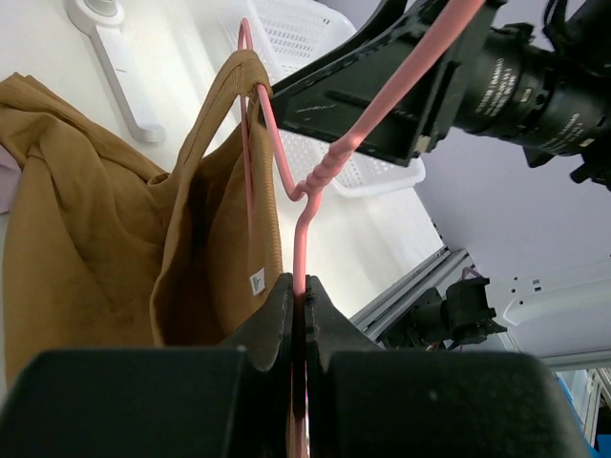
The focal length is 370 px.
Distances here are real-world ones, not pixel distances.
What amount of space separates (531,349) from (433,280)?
336mm

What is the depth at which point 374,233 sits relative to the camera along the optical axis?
0.669 metres

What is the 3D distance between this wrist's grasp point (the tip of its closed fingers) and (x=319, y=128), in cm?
8.8

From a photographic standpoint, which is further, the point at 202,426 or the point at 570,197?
the point at 570,197

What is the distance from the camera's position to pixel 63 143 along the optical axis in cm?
34.3

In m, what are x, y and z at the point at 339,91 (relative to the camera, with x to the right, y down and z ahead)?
(0.016, -0.071, 0.188)

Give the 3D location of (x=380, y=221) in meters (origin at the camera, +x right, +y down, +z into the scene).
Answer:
(0.137, -0.020, 0.693)

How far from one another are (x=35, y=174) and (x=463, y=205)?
0.787 metres

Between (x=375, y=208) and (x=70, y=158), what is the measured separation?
0.498 m

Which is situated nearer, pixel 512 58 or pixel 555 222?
pixel 512 58

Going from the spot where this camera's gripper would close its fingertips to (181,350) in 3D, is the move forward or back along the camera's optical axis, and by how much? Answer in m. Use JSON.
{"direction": "back", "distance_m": 0.115}

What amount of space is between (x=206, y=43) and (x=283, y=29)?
13.3 centimetres

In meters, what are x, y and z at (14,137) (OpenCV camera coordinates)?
(-0.260, -0.084, 0.327)

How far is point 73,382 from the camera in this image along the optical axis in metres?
0.032

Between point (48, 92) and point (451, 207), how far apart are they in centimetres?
77.5

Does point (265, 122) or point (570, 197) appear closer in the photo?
point (265, 122)

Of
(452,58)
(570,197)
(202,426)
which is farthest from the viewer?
(570,197)

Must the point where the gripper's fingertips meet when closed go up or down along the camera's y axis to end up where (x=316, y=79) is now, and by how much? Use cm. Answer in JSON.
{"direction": "up", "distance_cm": 9.6}

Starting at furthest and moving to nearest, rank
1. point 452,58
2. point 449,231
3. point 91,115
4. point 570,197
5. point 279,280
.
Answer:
1. point 449,231
2. point 570,197
3. point 91,115
4. point 452,58
5. point 279,280

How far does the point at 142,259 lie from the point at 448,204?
0.704 metres

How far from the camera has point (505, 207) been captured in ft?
2.577

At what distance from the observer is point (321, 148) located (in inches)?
25.04

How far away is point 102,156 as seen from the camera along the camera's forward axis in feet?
1.282

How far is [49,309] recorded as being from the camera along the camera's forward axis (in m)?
0.312

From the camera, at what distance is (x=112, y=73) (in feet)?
1.421

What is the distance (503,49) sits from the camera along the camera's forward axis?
201 millimetres

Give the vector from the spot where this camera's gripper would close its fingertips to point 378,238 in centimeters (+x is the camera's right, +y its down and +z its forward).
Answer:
(13.0, -0.9, 52.0)
